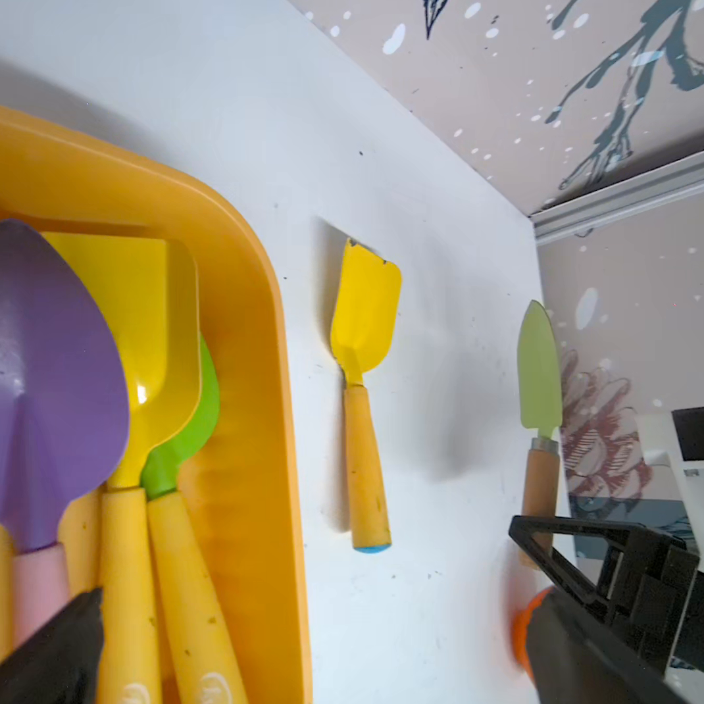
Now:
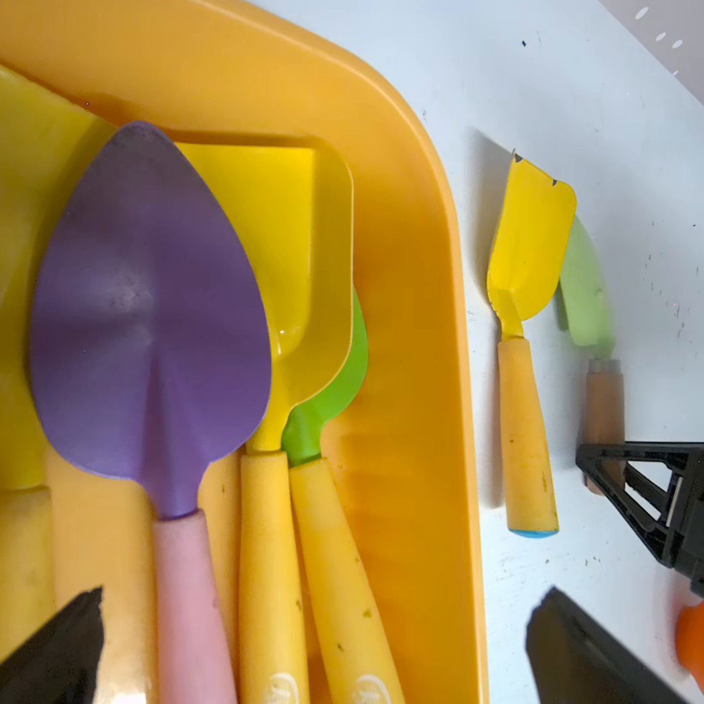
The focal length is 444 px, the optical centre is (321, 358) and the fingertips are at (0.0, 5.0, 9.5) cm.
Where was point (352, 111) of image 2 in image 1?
[194, 214]
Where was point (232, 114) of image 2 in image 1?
[95, 209]
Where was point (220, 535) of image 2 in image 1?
[79, 565]
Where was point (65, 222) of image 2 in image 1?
out of view
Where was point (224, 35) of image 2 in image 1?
[82, 160]
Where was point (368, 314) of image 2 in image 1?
[220, 369]
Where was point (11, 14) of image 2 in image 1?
out of view
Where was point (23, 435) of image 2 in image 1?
out of view
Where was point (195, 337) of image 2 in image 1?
[60, 393]
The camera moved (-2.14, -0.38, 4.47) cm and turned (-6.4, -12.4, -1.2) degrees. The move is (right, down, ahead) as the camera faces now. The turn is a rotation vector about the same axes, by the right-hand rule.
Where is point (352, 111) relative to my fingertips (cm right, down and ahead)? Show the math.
In image 1: (194, 214)
Lens distortion: small
Without the rotation = (194, 214) rotated by (6.4, 12.4, 1.2) degrees = (294, 162)
Parallax in x = 294 - 352 = -58 px
Pixels from centre = 294 - 321 = -27 px
Depth = (focal length * move right - pixels from centre * move ahead) / parallax = (444 * (-2.14) - (-27) * 4.47) / (-58) = (-950.16 - (-120.69)) / (-58) = -829.47 / (-58) = 14.3 cm
Right of the camera ~ 1.0 cm
Down from the camera ~ -7.5 cm
Offset = (right, down, depth) - fingertips = (1.0, -7.5, 14.3) - (0.0, 5.0, 9.5) = (1.0, -12.5, 4.8) cm
Between the fingers? no
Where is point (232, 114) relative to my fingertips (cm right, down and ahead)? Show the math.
In image 1: (95, 209)
Lens distortion: small
Without the rotation = (95, 209) rotated by (6.4, 12.4, 1.2) degrees = (202, 162)
Parallax in y = 162 - 114 = 48 px
Pixels from centre = 162 - 358 = -196 px
Depth = (focal length * move down - pixels from centre * move ahead) / parallax = (444 * (-0.38) - (-196) * 4.47) / 48 = (-168.72 - (-876.12)) / 48 = 707.4 / 48 = 14.7 cm
Right of the camera ~ -3.0 cm
Down from the camera ~ -7.6 cm
Offset = (right, down, depth) - fingertips = (-3.0, -7.6, 14.7) - (0.0, 5.0, 9.5) = (-3.0, -12.6, 5.2) cm
Between the fingers? no
